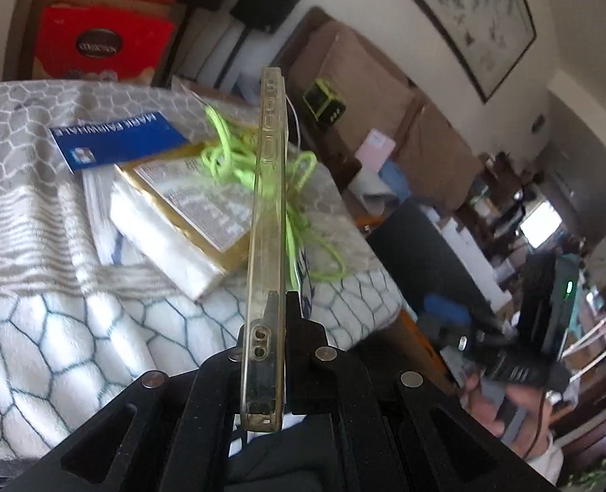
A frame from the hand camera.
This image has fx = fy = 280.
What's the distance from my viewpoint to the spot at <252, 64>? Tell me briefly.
In this image, the depth of the spot at <252, 64> is roughly 98.3 centimeters.
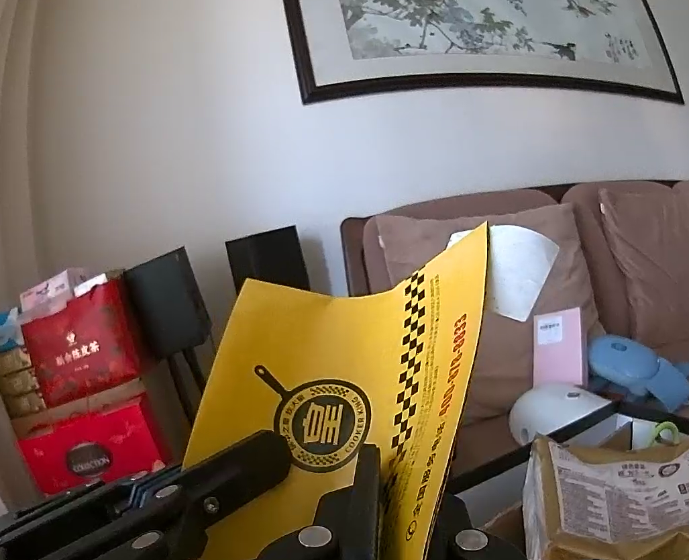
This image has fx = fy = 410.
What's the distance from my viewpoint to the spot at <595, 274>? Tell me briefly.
In this image, the depth of the spot at <595, 274> is roughly 99.5 centimeters.
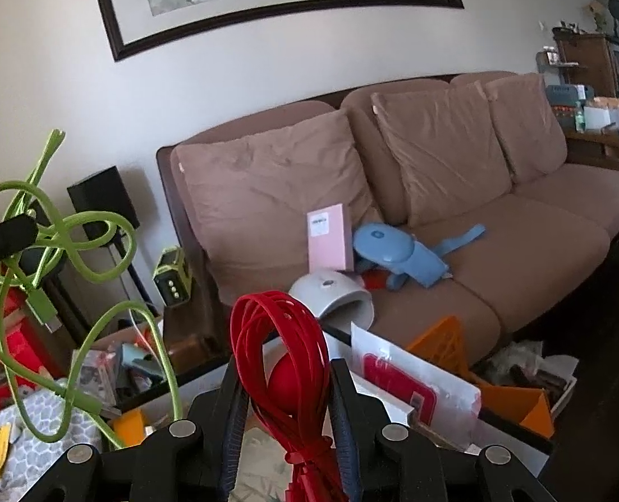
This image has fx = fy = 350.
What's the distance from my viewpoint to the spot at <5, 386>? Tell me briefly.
In this image, the depth of the spot at <5, 386> is roughly 61.4 centimeters.
